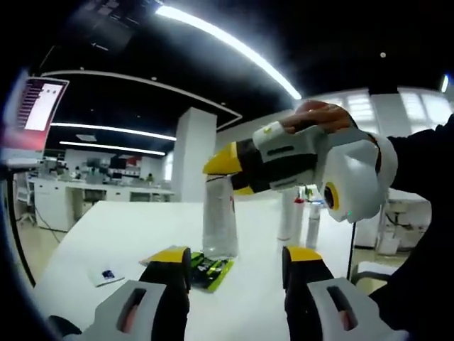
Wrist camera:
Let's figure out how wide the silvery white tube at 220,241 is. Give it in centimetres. Approximately 2.9 cm.
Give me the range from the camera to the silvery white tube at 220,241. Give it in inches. The silvery white tube at 220,241 sits about 4.9 in away.
